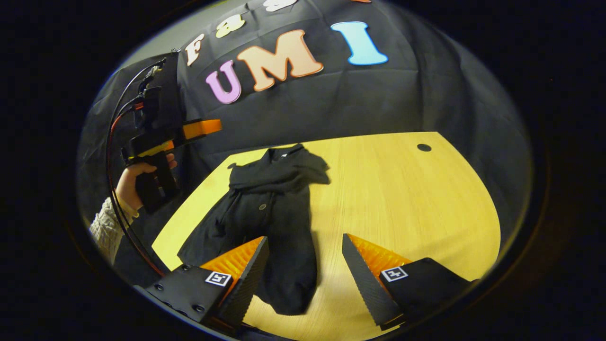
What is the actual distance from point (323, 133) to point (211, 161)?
35.20 inches

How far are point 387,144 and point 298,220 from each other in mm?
447

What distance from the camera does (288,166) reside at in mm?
446

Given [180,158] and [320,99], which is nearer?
[320,99]

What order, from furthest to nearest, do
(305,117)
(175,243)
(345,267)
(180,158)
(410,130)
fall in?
(180,158) → (305,117) → (410,130) → (175,243) → (345,267)

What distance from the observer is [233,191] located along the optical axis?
44.2 centimetres

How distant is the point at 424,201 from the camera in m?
0.270

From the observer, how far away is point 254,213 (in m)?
0.365

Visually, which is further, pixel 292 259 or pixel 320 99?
pixel 320 99

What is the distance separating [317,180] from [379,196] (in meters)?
0.171

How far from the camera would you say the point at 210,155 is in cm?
104.0

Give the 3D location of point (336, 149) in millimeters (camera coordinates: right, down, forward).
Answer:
(139, -151, 560)

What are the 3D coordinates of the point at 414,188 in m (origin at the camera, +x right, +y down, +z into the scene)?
(0.283, 0.008, 0.311)

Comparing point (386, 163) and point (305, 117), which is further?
point (305, 117)

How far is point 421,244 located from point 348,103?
2.067 ft

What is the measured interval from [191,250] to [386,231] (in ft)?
1.495

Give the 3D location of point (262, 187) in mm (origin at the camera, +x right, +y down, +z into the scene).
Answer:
(-99, 6, 412)

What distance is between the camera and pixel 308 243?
0.898 ft

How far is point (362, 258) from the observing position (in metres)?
0.097

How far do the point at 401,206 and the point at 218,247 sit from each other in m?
0.419

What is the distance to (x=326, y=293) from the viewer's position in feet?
0.635

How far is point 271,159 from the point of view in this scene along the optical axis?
0.635 m

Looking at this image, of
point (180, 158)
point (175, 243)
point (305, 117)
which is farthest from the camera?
point (180, 158)
